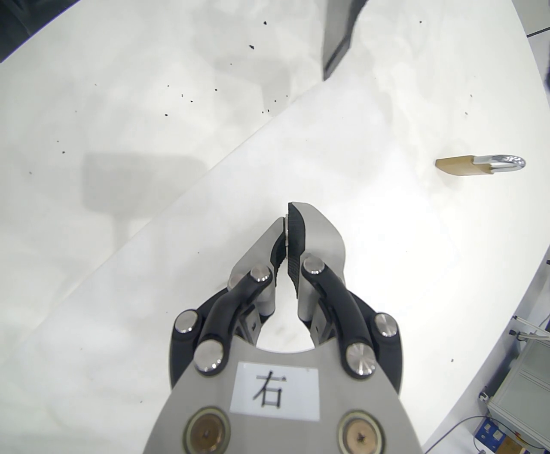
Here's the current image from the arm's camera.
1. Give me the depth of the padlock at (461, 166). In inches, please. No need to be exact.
About 7 inches from the camera.
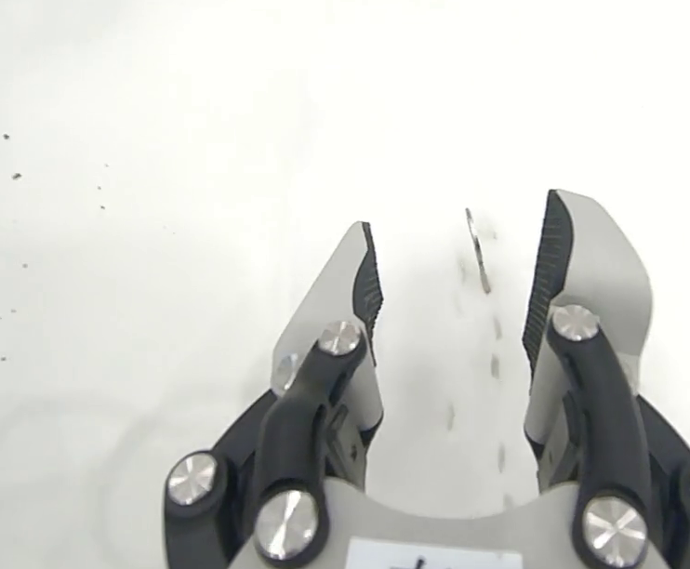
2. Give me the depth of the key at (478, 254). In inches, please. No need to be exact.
About 6 inches from the camera.
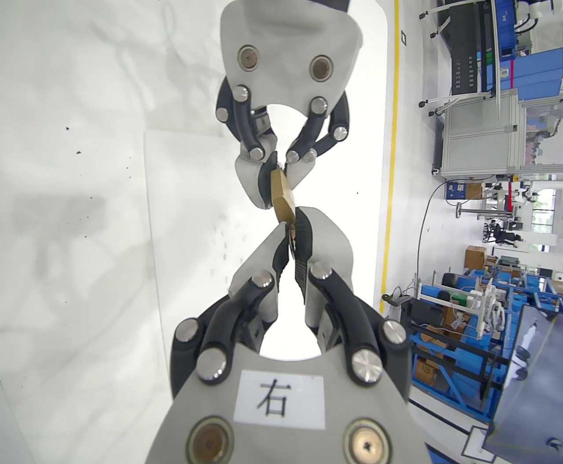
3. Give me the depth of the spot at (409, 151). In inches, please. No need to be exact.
About 89 inches from the camera.
